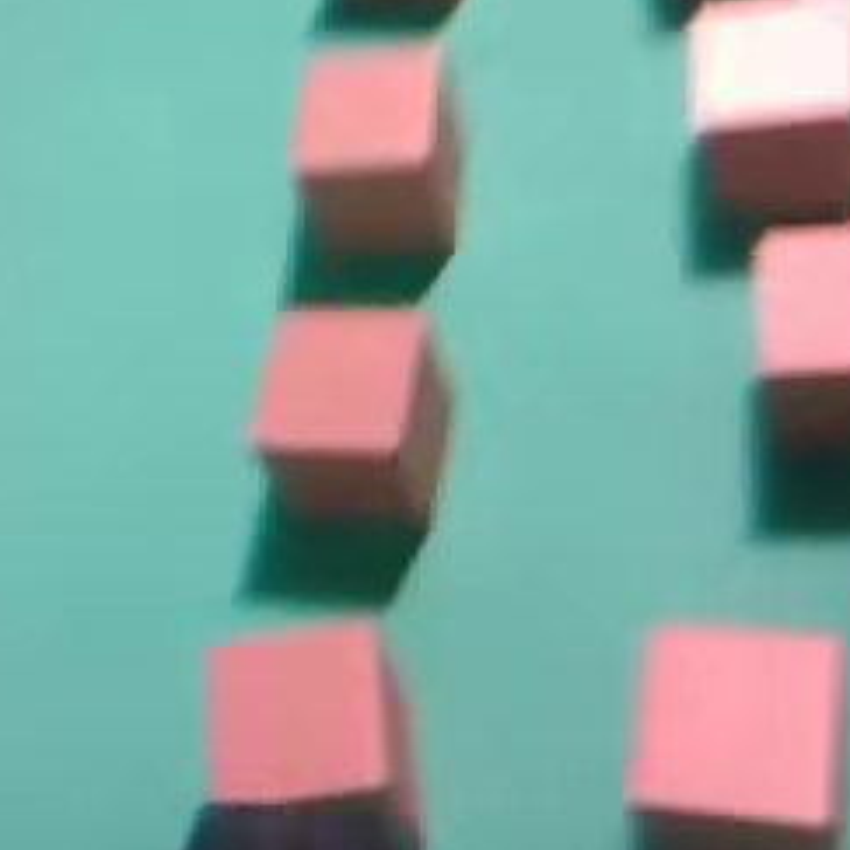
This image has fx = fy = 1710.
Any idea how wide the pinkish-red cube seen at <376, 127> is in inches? 1.4 inches
